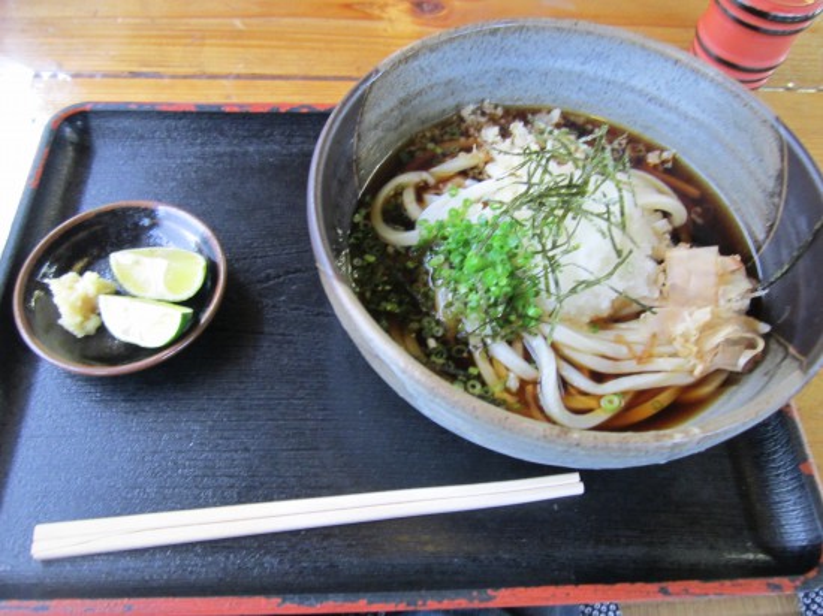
Prompt: How about the ceramic bowl near (93, 256), does it exceed 0.1 meters across?
Response: No

Prompt: The noodle bundle near (551, 269) — depth? Use meters.
Response: About 0.320 meters from the camera.

Prompt: Depth estimate for the lime wedge near (159, 272), please. Use meters.
Response: Approximately 0.348 meters.

